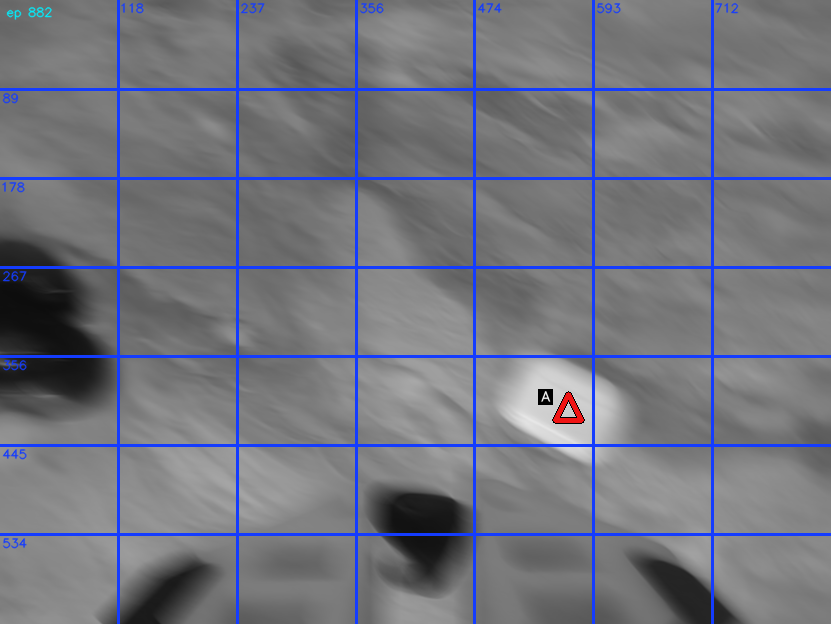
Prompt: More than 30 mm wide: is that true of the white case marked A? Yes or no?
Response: Yes.

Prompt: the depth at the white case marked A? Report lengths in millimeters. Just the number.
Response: 262

